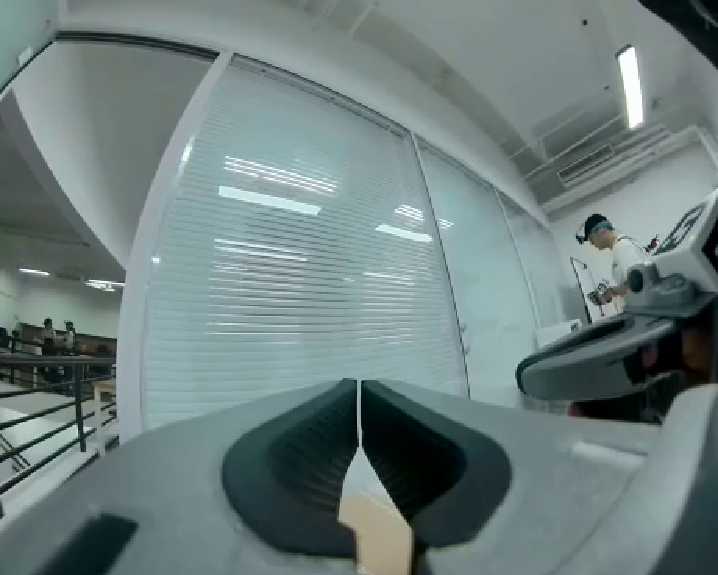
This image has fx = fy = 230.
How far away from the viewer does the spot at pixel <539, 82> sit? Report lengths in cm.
approximately 164.0 cm

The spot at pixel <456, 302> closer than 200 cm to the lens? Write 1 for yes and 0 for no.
1

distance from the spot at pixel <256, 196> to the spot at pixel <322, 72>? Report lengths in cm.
approximately 96.0 cm

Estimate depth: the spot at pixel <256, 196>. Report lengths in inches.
approximately 25.2 in

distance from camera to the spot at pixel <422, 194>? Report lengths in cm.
approximately 114.1 cm

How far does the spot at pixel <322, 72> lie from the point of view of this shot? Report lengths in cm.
approximately 97.7 cm

